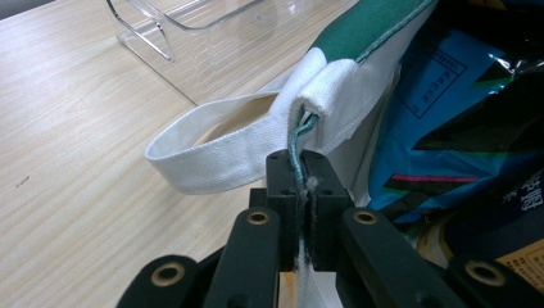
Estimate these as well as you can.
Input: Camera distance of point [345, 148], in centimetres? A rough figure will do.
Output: 16 centimetres
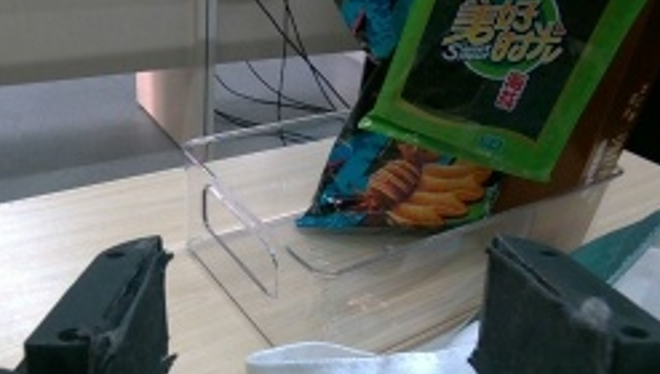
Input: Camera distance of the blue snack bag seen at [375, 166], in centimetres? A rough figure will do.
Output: 39 centimetres
